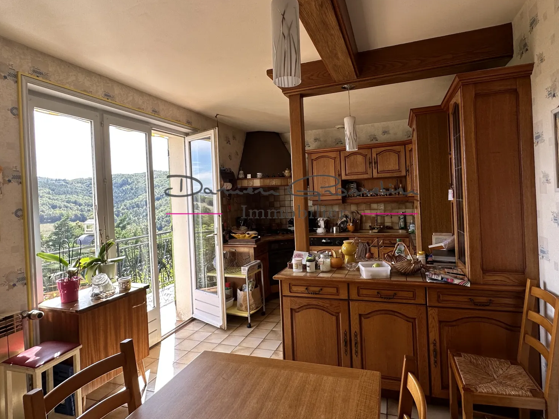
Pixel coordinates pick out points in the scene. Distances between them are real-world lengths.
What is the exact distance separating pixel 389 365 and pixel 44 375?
7.49ft

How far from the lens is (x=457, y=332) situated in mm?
2033

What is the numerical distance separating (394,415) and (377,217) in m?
3.25

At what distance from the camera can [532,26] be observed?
175 cm

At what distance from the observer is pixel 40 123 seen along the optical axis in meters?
2.37

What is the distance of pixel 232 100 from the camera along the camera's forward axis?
355cm

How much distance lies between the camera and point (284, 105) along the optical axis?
3.80 metres

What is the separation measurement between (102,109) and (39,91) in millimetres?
543

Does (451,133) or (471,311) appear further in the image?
(451,133)

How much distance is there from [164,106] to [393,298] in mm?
2958

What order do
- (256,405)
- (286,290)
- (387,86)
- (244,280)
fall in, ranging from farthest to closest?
(244,280), (387,86), (286,290), (256,405)

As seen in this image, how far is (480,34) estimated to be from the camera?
2.09 meters

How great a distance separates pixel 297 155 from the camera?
106 inches

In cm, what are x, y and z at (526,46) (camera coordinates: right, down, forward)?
(151, -99, 184)

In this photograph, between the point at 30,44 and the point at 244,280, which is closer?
the point at 30,44

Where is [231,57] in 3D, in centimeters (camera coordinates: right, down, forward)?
(-37, -118, 243)

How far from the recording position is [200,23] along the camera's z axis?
1.91 m

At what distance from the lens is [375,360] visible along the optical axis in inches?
87.3

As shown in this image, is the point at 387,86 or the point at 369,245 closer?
the point at 387,86

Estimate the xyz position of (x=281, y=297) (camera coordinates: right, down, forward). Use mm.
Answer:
(24, 670, 2475)

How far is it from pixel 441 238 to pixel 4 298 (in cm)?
328

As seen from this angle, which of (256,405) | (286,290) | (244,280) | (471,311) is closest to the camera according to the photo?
(256,405)

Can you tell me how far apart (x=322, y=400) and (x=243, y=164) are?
425cm
